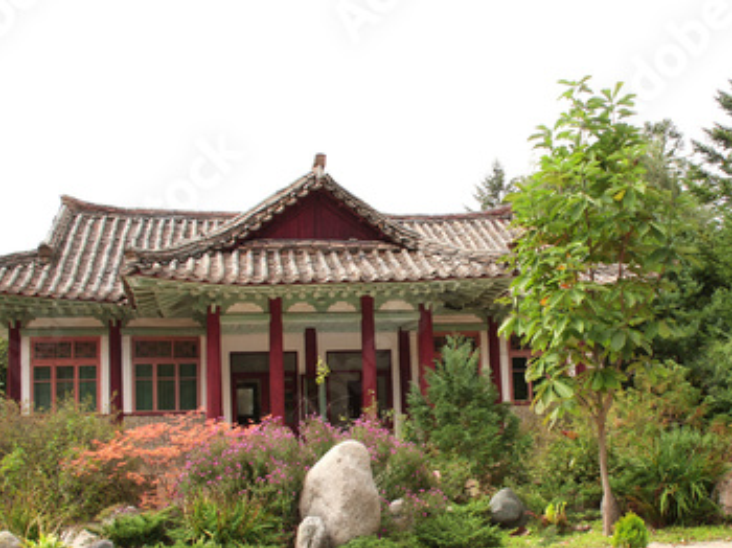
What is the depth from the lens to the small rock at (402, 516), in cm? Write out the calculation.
Edges: (400, 498), (400, 531)
Physical size across the view: about 35.2 cm
Size in the image = 531 - 498 = 33 px
Focal length: about 690 px
Depth = focal length * physical size / size in the image = 690 * 35.2 / 33 = 736.0 cm
